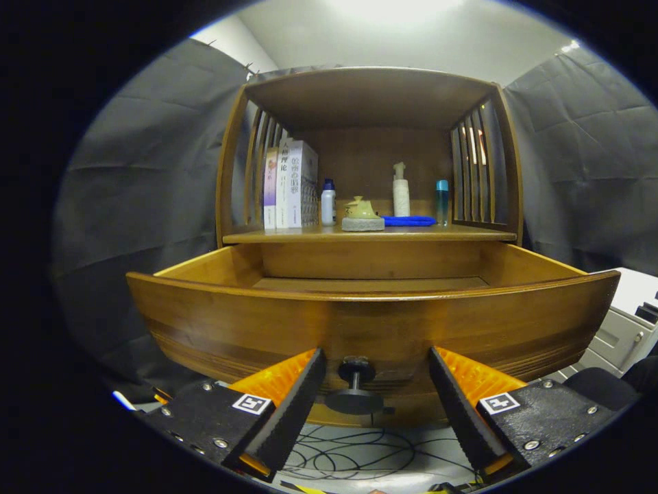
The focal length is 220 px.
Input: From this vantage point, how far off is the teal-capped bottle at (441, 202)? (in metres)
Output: 0.550 m
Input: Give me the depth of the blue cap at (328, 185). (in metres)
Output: 0.572 m
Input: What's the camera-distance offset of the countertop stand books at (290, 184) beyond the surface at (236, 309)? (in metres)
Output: 0.381 m
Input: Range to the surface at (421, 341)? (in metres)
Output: 0.126 m
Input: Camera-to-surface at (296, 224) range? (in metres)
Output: 0.545 m
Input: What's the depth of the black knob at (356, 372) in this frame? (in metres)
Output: 0.129 m
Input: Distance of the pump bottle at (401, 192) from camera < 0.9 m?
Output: yes
